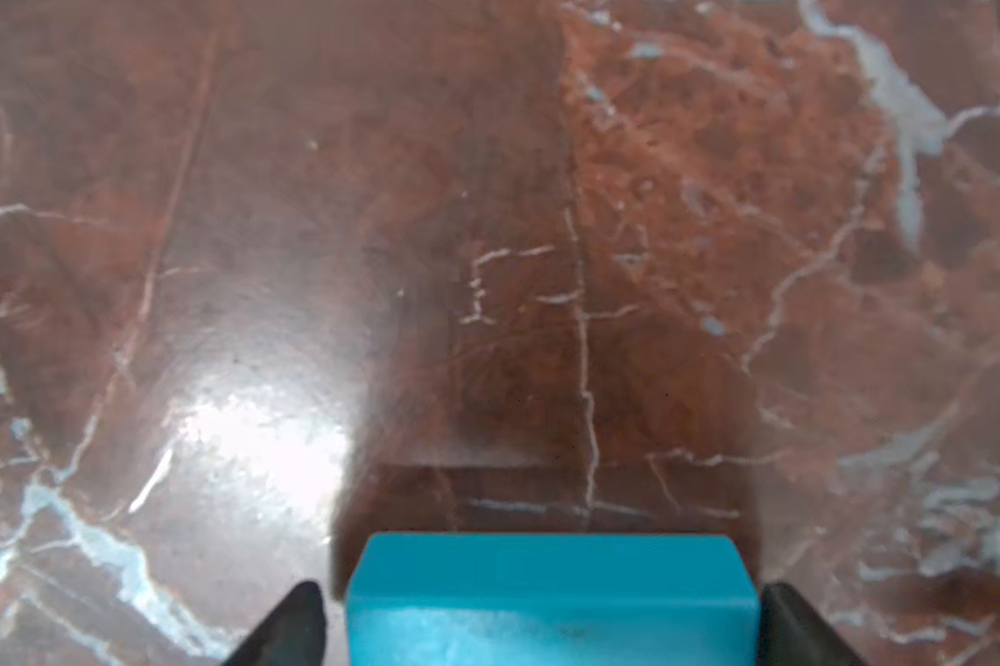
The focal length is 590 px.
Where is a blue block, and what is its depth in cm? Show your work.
Position in the image: (542, 651)
Endpoints: (351, 652), (754, 656)
Span in pixels = sqrt((754 - 351)^2 + (656 - 652)^2) = 403 px
Physical span ≈ 5.9 cm
Depth = focal length * physical span / span in pixels = 590 * 5.9 / 403 = 8.6 cm
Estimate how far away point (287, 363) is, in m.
0.093
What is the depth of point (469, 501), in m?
0.098
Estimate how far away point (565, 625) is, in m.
0.085
